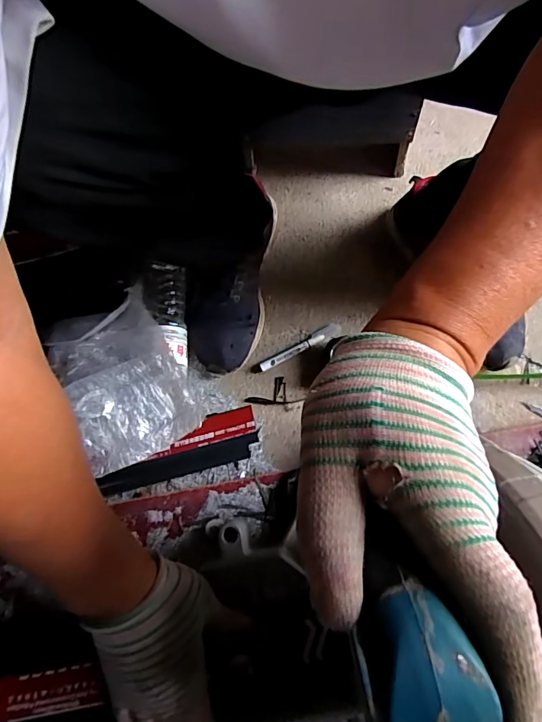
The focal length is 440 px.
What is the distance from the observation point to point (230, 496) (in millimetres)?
532

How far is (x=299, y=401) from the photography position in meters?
0.594

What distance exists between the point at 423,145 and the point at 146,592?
0.725 metres

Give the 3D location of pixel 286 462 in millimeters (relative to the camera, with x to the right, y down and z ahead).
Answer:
(23, 133, 576)

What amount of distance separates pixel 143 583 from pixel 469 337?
29.6cm

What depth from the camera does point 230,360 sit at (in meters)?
0.593

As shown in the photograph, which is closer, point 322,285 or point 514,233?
point 514,233

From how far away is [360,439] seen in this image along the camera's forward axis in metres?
0.171

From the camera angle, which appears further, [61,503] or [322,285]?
[322,285]

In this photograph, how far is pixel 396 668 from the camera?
0.134 m

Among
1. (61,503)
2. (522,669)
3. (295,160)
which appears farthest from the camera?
(295,160)

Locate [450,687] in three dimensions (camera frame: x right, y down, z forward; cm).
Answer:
(5.5, 9.8, 13.1)

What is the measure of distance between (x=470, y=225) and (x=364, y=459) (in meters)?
0.125

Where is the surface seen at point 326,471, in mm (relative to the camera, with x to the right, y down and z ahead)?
(23, 44, 173)

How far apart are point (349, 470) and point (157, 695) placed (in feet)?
0.973

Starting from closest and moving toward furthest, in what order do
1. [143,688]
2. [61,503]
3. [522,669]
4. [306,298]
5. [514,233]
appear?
1. [522,669]
2. [514,233]
3. [61,503]
4. [143,688]
5. [306,298]

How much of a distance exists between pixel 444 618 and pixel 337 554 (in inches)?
1.54

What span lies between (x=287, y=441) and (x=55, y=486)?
350mm

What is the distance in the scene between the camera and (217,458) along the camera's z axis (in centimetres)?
55.3

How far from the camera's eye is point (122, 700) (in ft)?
1.214

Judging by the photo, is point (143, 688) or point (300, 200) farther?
point (300, 200)

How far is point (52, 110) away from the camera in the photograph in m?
0.203

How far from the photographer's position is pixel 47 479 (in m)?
0.264
